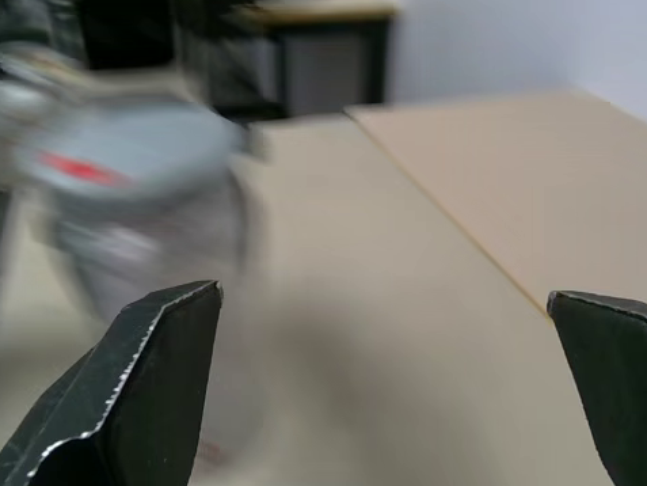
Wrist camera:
Question: Tell me by how much the point at (493,291) is farther from the camera than the point at (124,386).
1: 0.342 metres
2: 0.652 metres
3: 1.244 metres
4: 0.179 metres
Answer: 1: 0.342 metres

Question: How far is the point at (186,395) from me, looking through this camera?
1: 0.082 metres
2: 0.125 metres
Answer: 1: 0.082 metres

Question: Which of these two is further from the camera: the point at (179,327), the point at (91,455)?
1: the point at (91,455)
2: the point at (179,327)
Answer: 2: the point at (179,327)

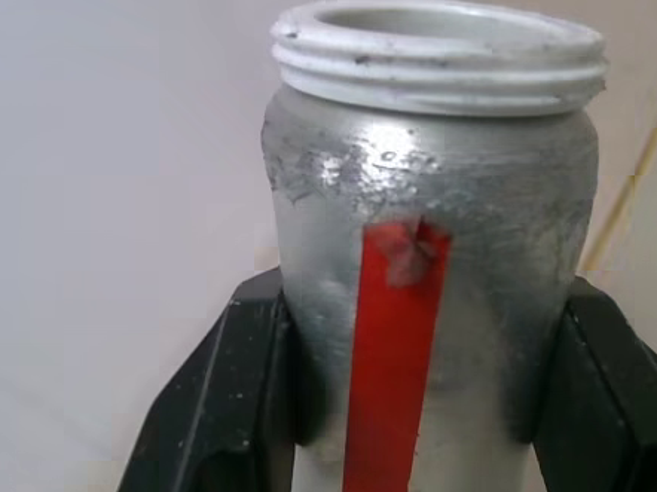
Question: How far is the point at (321,428) from me, looking through this camera?
1: 0.078 metres
2: 0.041 metres
Answer: 1: 0.078 metres

